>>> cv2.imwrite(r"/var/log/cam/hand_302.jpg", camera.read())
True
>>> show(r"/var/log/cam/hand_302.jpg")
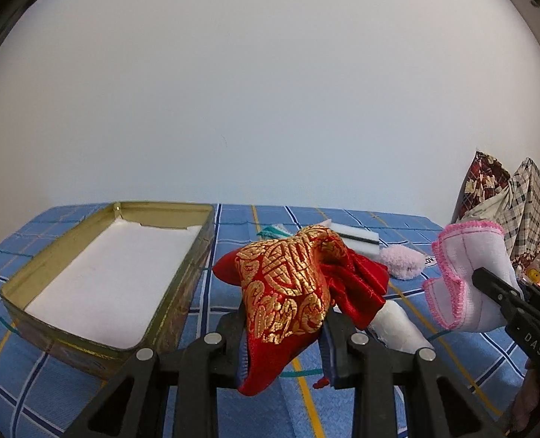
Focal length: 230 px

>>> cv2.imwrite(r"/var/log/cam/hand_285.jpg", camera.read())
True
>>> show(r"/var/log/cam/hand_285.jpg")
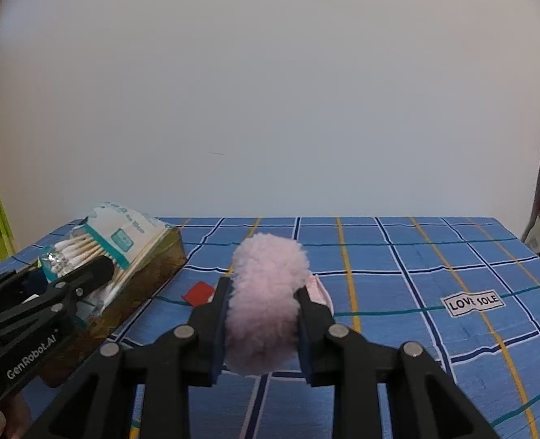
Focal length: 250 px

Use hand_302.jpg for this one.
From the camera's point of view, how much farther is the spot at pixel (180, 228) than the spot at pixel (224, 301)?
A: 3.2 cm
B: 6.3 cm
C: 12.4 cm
C: 12.4 cm
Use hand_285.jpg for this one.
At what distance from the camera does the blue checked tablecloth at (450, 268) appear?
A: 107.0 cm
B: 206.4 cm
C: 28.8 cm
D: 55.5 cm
C: 28.8 cm
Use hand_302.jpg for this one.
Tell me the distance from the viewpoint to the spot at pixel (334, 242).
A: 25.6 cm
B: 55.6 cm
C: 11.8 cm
C: 11.8 cm
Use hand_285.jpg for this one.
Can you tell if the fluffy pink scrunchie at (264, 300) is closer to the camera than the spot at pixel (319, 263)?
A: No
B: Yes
B: Yes
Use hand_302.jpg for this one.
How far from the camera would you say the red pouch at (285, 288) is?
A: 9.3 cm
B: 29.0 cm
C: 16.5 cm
A: 9.3 cm
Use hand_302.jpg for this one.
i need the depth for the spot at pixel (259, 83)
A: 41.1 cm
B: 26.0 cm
A: 41.1 cm
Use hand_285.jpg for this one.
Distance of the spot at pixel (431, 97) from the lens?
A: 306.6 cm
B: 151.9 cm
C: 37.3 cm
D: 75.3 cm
C: 37.3 cm
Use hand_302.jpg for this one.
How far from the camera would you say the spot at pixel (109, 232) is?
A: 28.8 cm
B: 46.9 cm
A: 28.8 cm
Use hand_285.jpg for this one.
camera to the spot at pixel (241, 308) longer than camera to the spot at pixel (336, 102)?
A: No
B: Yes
A: No
